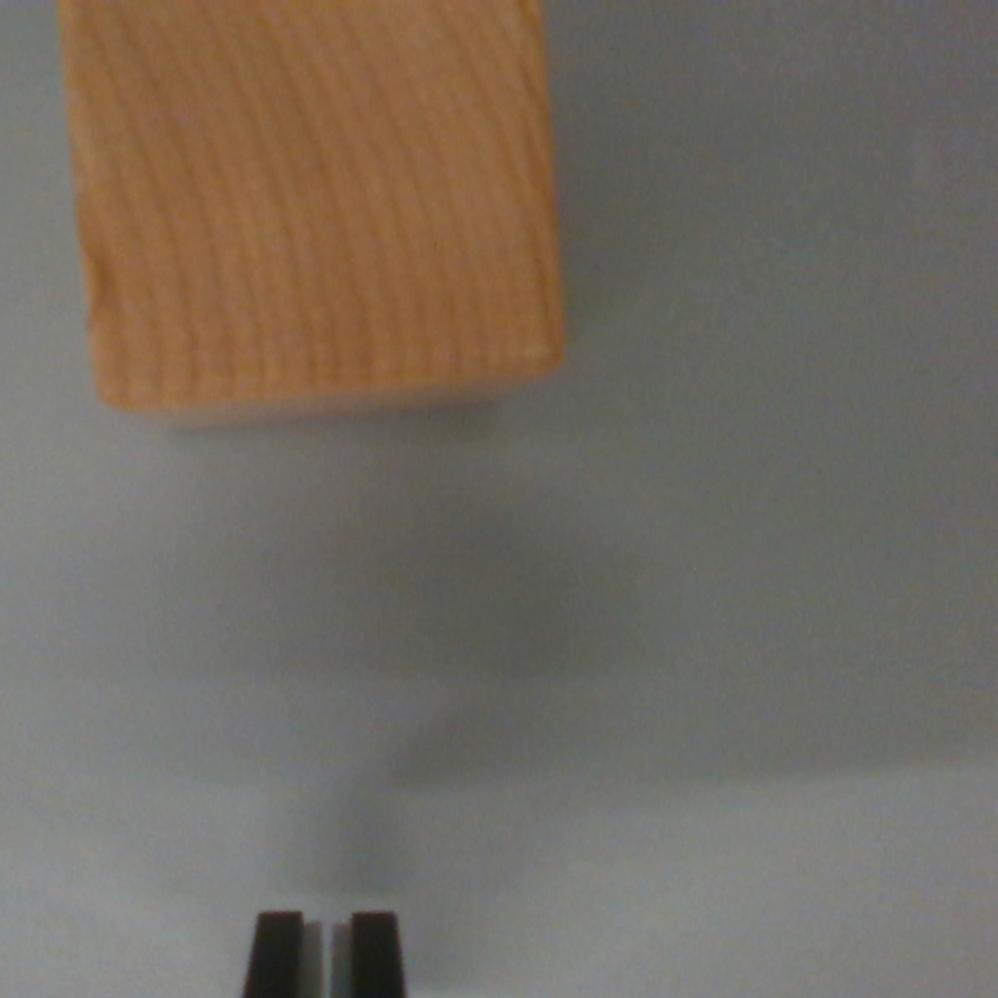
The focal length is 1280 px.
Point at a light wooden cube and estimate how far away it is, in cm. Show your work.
Pixel: (315, 178)
Edge pixels: (79, 212), (551, 180)
Span in pixels = √((551 - 79)² + (212 - 180)²) = 473 px
Physical span ≈ 4.4 cm
Distance = focal length · physical span / span in pixels = 1280 · 4.4 / 473 = 11.9 cm
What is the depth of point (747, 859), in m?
0.167
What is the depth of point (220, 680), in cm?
16.5
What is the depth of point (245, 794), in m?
0.166
